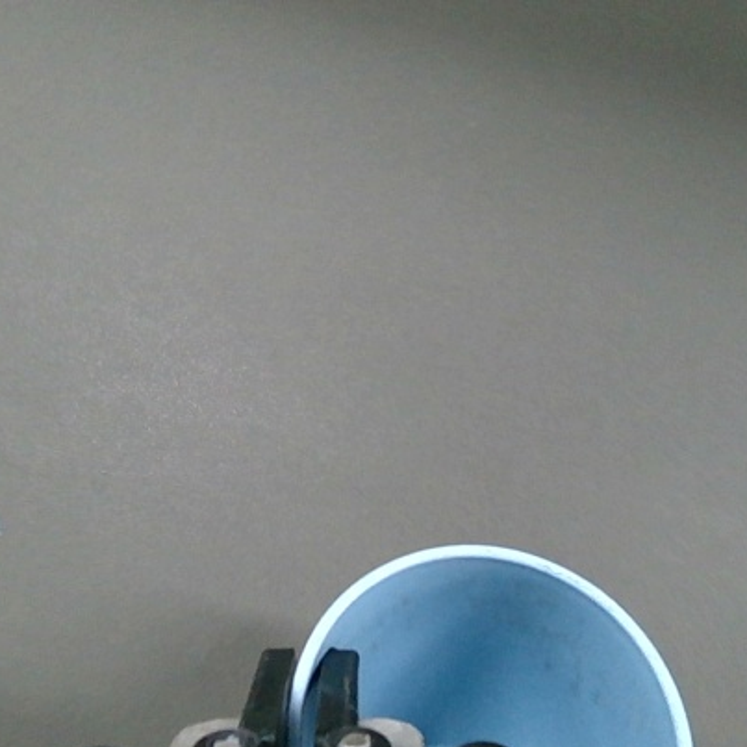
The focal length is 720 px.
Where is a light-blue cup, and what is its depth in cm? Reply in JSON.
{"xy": [484, 644], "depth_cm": 19.2}
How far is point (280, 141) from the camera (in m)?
0.331
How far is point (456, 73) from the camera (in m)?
0.336
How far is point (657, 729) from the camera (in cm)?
15.3
